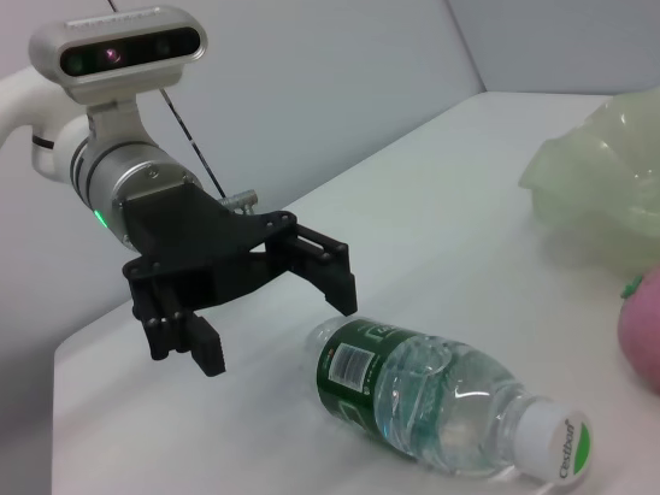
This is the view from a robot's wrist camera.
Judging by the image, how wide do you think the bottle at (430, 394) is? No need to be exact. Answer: 60 millimetres
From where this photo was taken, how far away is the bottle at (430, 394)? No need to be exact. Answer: 342 millimetres
